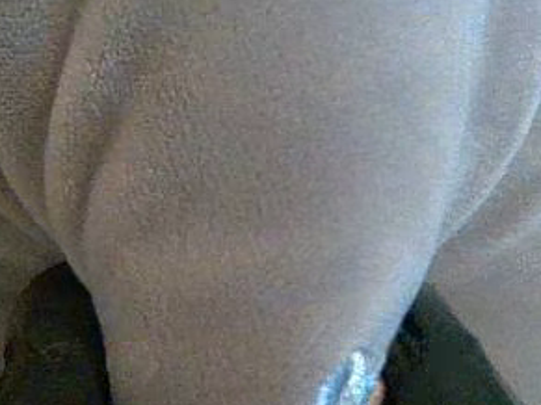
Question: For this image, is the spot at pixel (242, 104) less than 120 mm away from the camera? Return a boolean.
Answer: true

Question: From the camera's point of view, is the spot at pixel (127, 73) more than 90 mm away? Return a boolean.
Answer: false

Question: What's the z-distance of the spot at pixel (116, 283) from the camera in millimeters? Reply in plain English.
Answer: Depth: 67 mm.

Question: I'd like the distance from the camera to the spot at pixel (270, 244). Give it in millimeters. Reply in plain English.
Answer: Looks like 63 mm.

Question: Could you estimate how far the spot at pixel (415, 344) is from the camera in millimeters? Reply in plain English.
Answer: 69 mm from the camera.

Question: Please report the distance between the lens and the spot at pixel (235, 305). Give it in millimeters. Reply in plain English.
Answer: Estimated at 62 mm.

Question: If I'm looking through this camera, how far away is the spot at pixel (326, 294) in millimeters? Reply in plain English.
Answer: Roughly 63 mm.

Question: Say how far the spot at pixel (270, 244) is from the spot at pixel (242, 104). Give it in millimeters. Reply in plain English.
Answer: They're about 12 mm apart.

